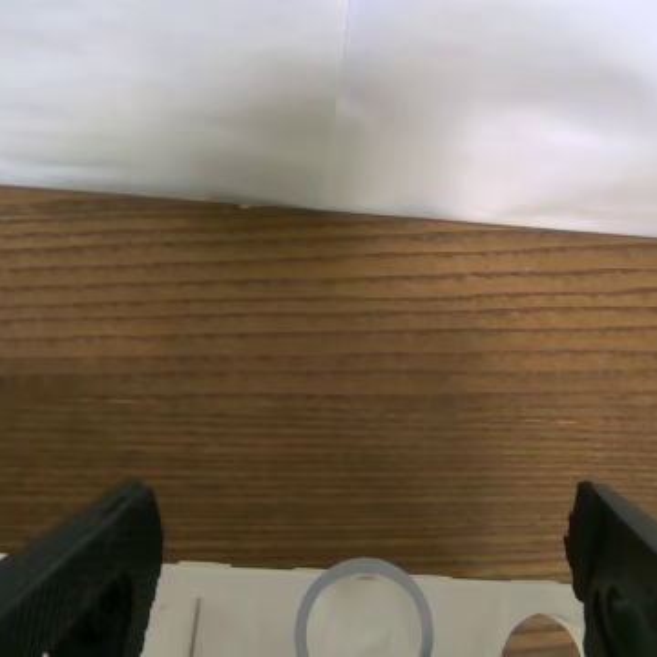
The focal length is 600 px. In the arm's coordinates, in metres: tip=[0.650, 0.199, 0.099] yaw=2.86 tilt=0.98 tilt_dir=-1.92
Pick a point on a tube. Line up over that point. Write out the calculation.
Tube: pixel (364, 570)
Where the gripper would land: (329, 578)
Offset right in the image ≈ 0.011 m
Offset up in the image ≈ 0.003 m
Image right, in the arm's axes = (cos(yaw), sin(yaw)) = (cos(2.86), sin(2.86)) = (-0.961, 0.278)
Image up, in the arm's axes = (-sin(yaw), cos(yaw)) = (-0.278, -0.961)
Move = offset right × image right + offset up × image up = 0.011 × (-0.961, 0.278) + 0.003 × (-0.278, -0.961) = (-0.011, 0.000) m
Target = tip + move = (0.650, 0.199) + (-0.011, 0.000) = (0.639, 0.199) m
Distance to move = √((-0.011)² + 0.000²) = 0.011 m
Lined up before moving (within 0.02 m)? 0.011 < 0.02, so yes
